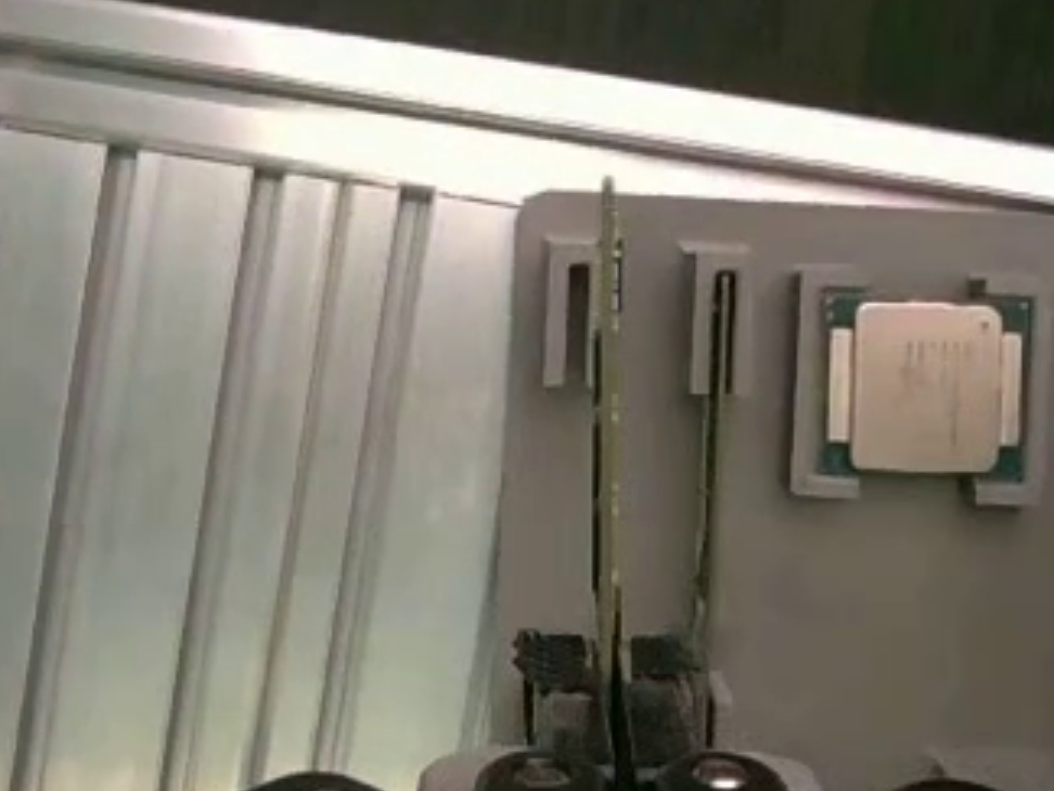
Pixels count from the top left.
- the silver square processor chip at pixel [925, 392] width estimate: 0.037 m
- lens-to-silver square processor chip at pixel [925, 392] distance: 0.320 m
